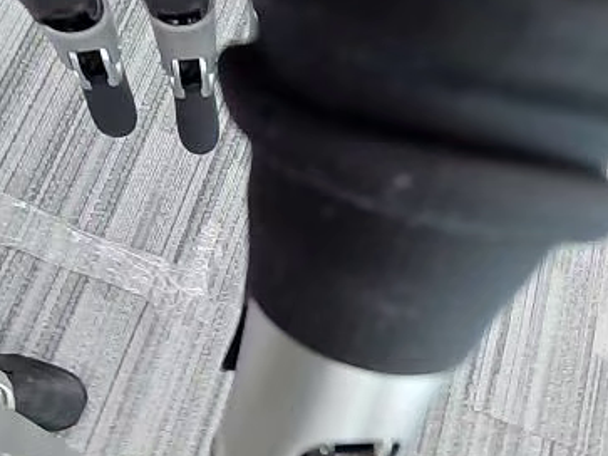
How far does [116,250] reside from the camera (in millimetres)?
574

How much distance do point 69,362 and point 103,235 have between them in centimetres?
14.7

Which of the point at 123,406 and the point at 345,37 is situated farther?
the point at 123,406

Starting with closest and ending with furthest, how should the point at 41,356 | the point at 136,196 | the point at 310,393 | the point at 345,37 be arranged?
1. the point at 345,37
2. the point at 310,393
3. the point at 41,356
4. the point at 136,196

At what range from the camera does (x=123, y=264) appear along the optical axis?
22.66 inches

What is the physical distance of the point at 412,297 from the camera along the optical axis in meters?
0.062

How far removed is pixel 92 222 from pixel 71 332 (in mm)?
127

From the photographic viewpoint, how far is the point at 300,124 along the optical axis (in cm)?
5.4

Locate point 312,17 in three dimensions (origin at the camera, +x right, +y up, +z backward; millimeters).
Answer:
(1, 20, -50)

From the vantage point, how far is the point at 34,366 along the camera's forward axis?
1.589ft

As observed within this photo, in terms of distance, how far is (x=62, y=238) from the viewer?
0.552m

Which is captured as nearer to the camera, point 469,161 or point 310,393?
point 469,161

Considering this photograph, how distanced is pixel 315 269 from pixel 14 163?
0.586m

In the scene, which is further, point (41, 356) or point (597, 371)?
point (597, 371)

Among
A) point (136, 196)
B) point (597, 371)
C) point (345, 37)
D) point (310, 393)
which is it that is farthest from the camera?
point (597, 371)

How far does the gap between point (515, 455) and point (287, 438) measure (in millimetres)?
814

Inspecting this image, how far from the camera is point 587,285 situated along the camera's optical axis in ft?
2.941

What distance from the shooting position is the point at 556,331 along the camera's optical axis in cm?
85.0

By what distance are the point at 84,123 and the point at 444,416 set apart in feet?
2.022

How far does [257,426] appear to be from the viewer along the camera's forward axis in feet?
0.281

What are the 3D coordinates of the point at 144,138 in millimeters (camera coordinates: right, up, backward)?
(-195, 110, -610)

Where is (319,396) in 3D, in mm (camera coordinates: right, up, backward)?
(2, -25, -76)

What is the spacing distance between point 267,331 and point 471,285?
0.097 ft
